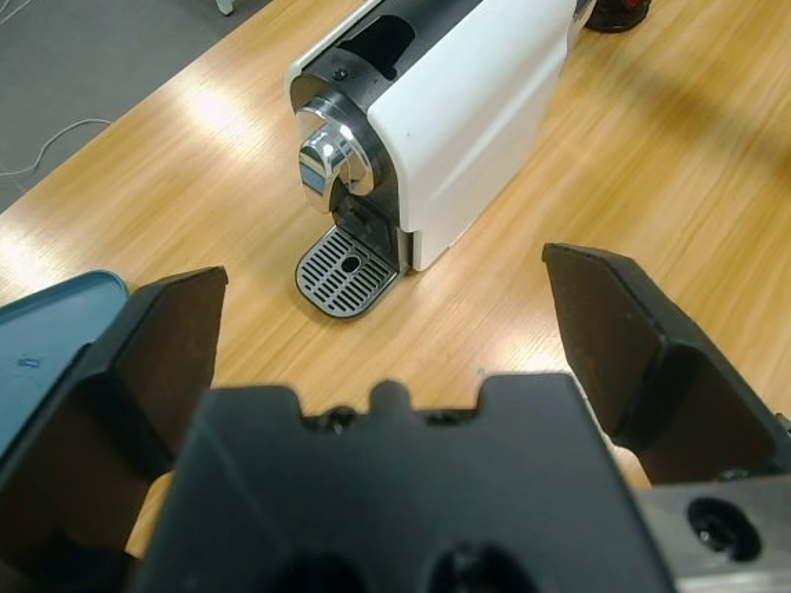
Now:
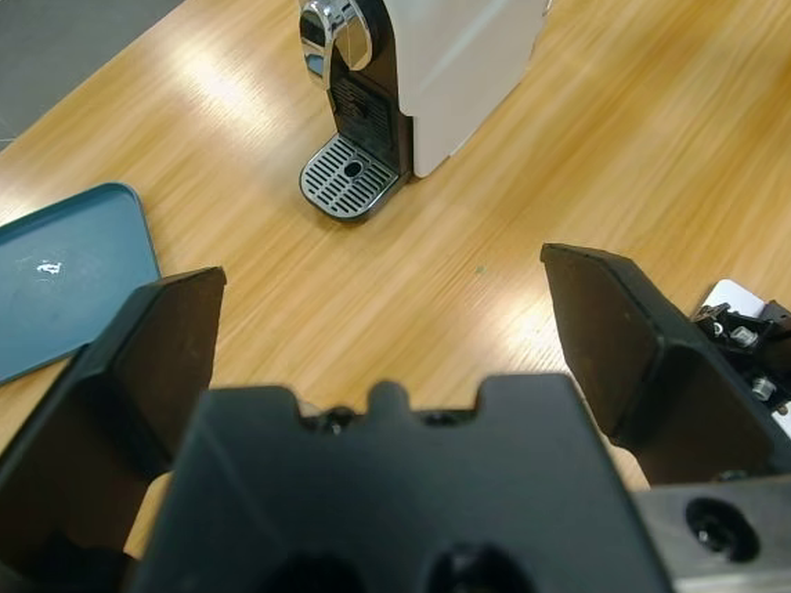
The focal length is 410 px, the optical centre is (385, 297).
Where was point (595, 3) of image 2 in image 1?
[593, 87]
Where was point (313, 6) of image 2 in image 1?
[312, 143]
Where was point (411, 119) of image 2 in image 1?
[412, 233]
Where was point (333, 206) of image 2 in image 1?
[330, 304]
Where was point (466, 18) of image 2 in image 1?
[470, 142]
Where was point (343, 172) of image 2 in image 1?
[341, 267]
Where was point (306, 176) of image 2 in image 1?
[302, 270]
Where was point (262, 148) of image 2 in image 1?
[256, 234]
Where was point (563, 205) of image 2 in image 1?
hidden
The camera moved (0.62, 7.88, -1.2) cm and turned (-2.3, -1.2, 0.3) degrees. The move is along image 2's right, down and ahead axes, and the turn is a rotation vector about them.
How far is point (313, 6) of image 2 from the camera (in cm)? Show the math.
In image 1: (312, 143)
Lens distortion: small
Corrected for the turn = (312, 143) rotated by (2.3, 1.2, -0.3) degrees = (319, 125)
Disparity in y = 125 - 6 = 119 px
Pixels from centre = 125 - 297 = -172 px
Depth = (focal length × move down - pixels from centre × move ahead) / disparity = (410 × 7.88 - (-172) × (-1.2)) / 119 = (3230.8 - 206.4) / 119 = 3024.4 / 119 = 25.4 cm
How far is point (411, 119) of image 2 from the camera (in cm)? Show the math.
In image 1: (412, 233)
Lens distortion: small
Corrected for the turn = (412, 233) rotated by (2.3, 1.2, -0.3) degrees = (420, 216)
Disparity in y = 216 - 119 = 97 px
Pixels from centre = 216 - 297 = -81 px
Depth = (focal length × move down - pixels from centre × move ahead) / disparity = (410 × 7.88 - (-81) × (-1.2)) / 97 = (3230.8 - 97.2) / 97 = 3133.6 / 97 = 32.3 cm
